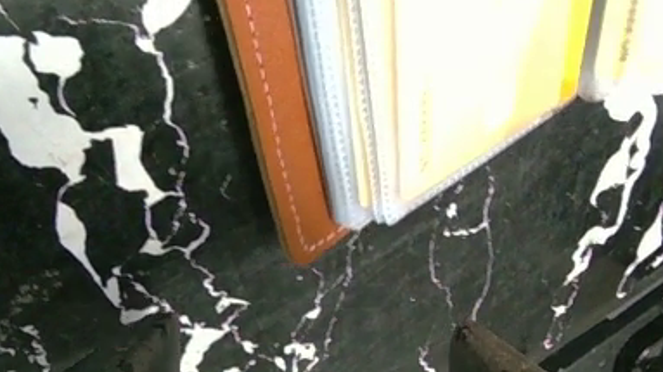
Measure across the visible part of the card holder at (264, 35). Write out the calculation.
Physical span: about 1.1 cm
Edge pixels: (231, 45), (294, 28)
Span in pixels = sqrt((294 - 231)^2 + (45 - 28)^2) = 65 px
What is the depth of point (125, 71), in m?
0.120
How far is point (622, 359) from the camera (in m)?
0.348
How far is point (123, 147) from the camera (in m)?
0.128
